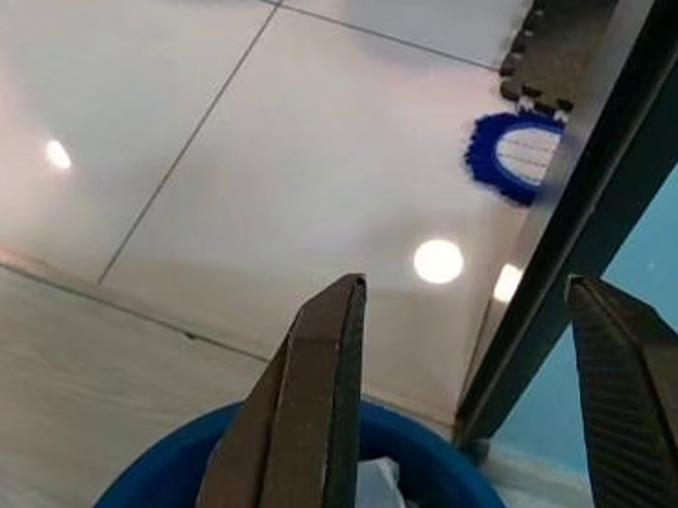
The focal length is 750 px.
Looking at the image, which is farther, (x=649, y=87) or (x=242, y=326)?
(x=242, y=326)

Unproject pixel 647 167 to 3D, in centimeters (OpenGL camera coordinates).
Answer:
(13.9, 3.9, -33.1)

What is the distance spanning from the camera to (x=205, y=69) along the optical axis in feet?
3.439

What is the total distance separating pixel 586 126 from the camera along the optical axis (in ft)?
1.359

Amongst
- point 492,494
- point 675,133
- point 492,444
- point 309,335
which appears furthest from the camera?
point 492,444

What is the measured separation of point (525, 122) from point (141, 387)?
1.902 feet

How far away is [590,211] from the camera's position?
379 mm

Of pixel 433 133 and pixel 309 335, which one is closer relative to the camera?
pixel 309 335

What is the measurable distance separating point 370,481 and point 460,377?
35.0 centimetres

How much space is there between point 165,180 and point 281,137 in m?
0.156

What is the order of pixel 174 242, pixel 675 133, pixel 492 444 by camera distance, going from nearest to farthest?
pixel 675 133
pixel 492 444
pixel 174 242

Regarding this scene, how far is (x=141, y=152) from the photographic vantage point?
97.4cm

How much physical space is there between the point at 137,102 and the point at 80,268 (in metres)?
0.249

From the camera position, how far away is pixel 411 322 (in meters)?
0.861

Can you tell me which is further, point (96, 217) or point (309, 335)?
point (96, 217)

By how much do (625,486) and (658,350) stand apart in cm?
1.6

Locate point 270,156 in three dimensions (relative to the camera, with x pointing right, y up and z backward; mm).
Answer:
(-86, 125, -973)

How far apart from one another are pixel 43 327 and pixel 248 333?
22.1cm

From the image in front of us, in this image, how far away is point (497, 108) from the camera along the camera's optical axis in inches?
40.14

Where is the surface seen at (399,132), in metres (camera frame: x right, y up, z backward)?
(0.081, 0.161, -0.996)

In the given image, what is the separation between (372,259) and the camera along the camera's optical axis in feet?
2.952

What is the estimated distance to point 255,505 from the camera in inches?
2.93

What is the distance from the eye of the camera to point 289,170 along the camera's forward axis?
96.2 cm
